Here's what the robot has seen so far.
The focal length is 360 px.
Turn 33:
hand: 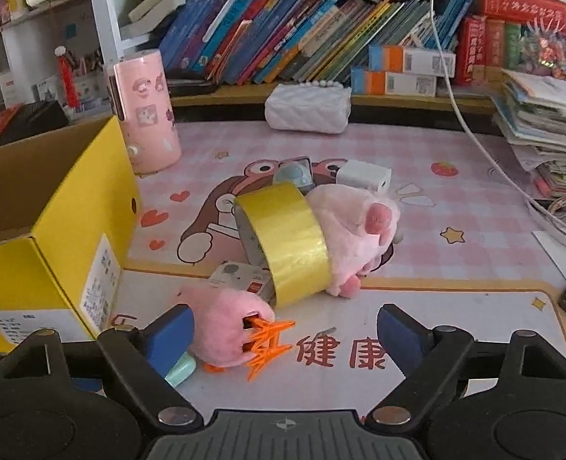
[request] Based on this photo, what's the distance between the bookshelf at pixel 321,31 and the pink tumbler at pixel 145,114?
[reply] about 34.7 centimetres
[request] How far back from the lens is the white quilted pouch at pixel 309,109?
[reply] about 50.6 centimetres
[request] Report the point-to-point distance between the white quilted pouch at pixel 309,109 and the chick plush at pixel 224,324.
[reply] about 37.8 centimetres
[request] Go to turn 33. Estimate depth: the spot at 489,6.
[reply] about 48.2 centimetres
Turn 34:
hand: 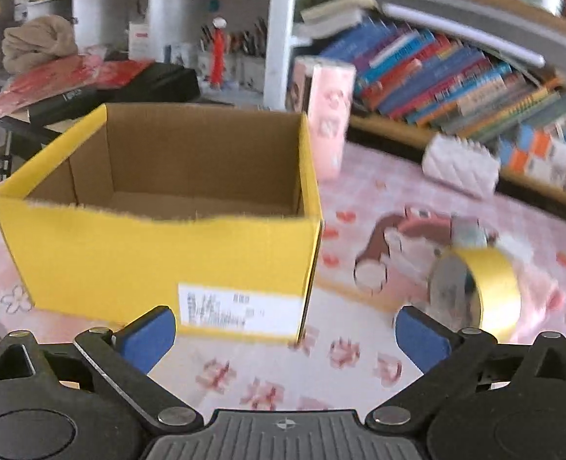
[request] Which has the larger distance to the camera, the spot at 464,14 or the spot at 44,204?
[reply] the spot at 464,14
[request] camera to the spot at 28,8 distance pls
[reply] about 98.6 centimetres
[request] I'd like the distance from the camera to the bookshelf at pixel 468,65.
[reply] about 55.0 centimetres
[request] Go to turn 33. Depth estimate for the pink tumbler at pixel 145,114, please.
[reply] about 43.5 centimetres
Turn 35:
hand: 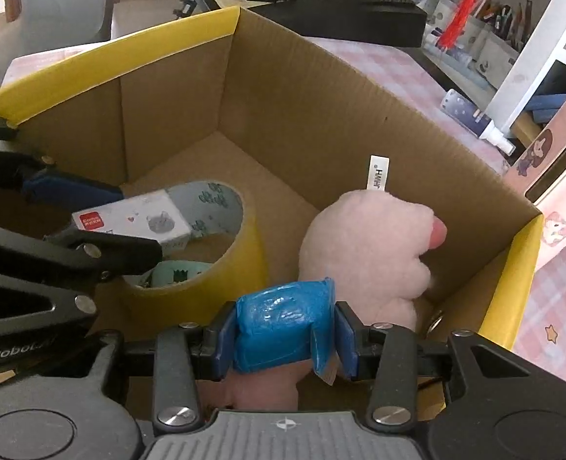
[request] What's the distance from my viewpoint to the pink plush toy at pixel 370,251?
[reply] about 18.7 centimetres
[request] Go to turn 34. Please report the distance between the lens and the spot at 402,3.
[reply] about 59.2 centimetres
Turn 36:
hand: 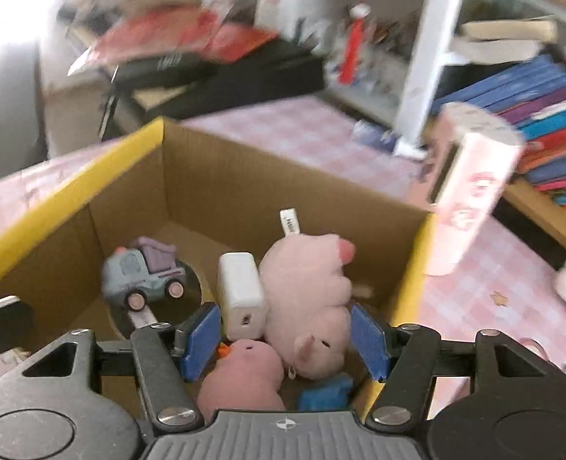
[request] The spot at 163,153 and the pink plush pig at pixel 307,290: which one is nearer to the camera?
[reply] the pink plush pig at pixel 307,290
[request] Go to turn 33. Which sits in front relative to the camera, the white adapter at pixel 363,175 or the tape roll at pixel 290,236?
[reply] the tape roll
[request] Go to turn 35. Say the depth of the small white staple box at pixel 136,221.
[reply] about 15.8 centimetres
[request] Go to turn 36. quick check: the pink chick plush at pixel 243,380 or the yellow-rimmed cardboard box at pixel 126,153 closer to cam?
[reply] the pink chick plush
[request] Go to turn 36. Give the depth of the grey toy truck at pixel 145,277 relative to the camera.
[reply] about 22.6 centimetres
